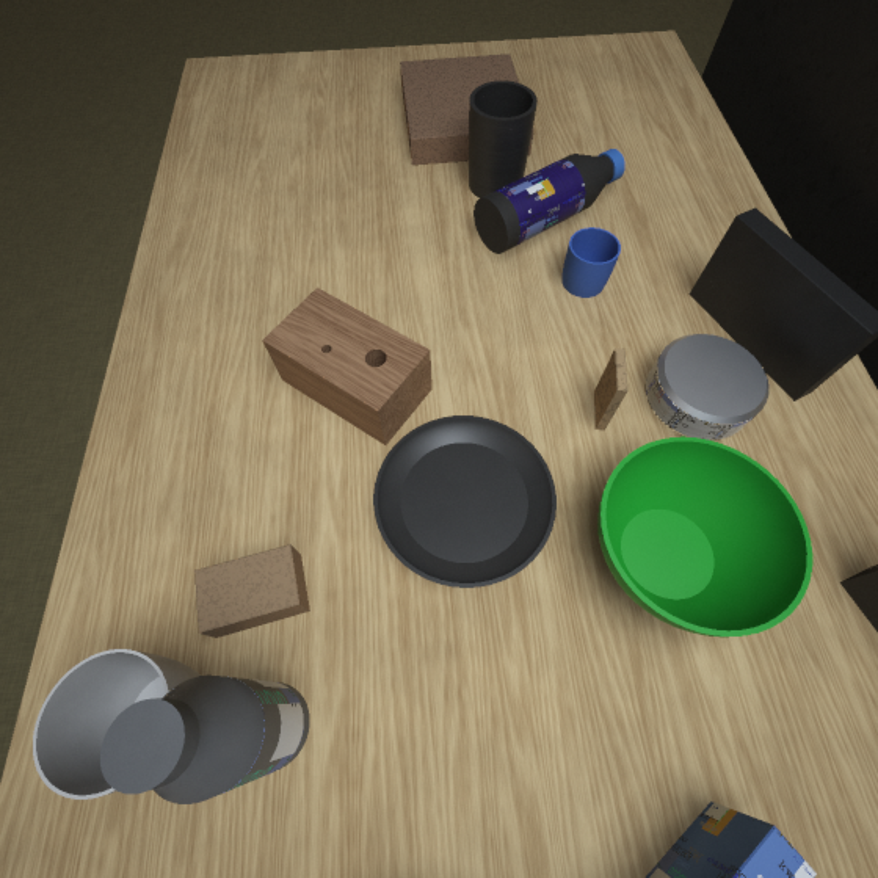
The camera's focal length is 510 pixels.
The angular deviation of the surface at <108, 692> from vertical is 6 degrees.
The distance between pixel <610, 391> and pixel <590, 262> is 132mm.
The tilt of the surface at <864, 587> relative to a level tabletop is 90 degrees.
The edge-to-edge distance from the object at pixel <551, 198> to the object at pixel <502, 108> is 17mm.
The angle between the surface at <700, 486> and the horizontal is 60 degrees.
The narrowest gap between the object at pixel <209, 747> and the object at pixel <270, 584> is 37mm.
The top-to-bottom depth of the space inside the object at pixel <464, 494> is 10mm.
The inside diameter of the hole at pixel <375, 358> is 16mm.
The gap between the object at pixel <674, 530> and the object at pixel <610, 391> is 43mm.
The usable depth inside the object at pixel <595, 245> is 40mm.
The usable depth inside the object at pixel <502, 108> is 85mm.
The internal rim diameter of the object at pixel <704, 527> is 119mm.
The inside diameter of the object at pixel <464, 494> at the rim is 129mm.
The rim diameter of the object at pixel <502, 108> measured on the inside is 55mm.
